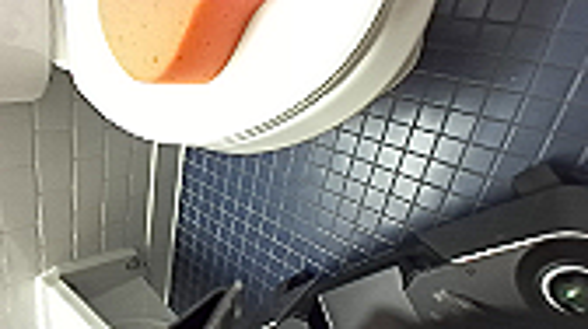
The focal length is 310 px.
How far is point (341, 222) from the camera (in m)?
0.761
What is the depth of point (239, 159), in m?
0.927
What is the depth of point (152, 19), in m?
0.240
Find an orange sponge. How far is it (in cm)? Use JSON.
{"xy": [173, 36], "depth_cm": 23.2}
